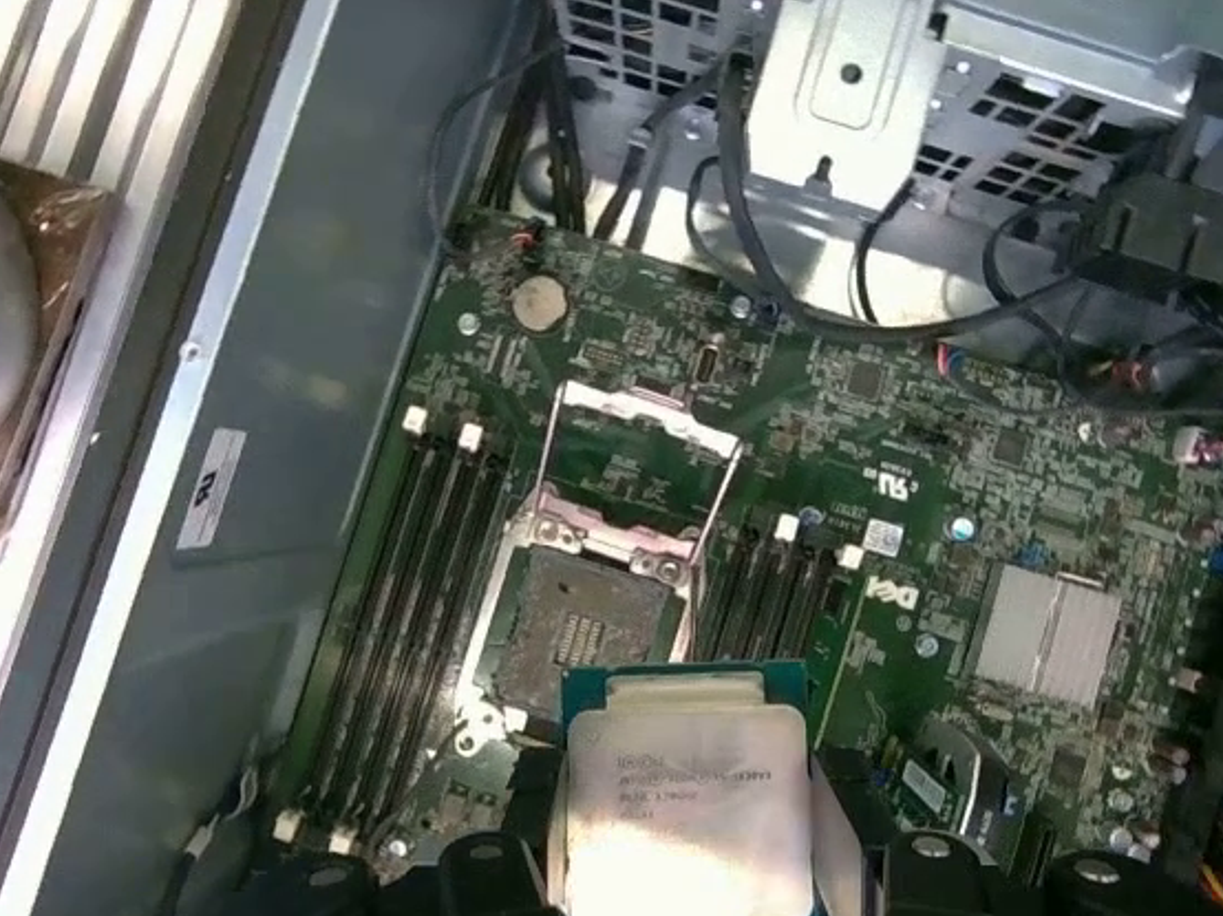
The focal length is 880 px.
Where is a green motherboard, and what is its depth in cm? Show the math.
Pixel: (983, 570)
Endpoints: (361, 512), (1153, 754)
Apparent size = √((1153 − 361)² + (754 − 512)²) = 828 px
Actual size ≈ 30.1 cm
Depth = focal length × actual size ÷ apparent size = 880 × 30.1 ÷ 828 = 32.0 cm
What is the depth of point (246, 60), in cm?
17.8
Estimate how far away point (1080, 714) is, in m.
0.32
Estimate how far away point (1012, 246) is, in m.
0.34
